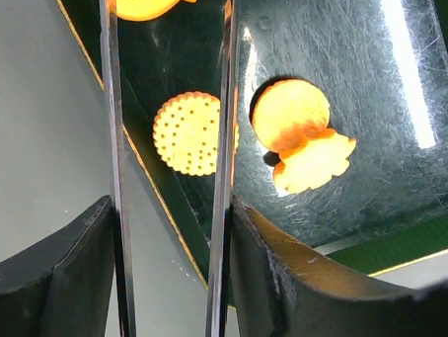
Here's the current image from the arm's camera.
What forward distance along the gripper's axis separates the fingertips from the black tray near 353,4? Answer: 10.6 centimeters
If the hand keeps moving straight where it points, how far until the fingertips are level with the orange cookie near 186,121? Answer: 7.0 centimeters
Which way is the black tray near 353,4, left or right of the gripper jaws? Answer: right
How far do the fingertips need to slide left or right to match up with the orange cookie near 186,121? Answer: 0.8 centimeters right
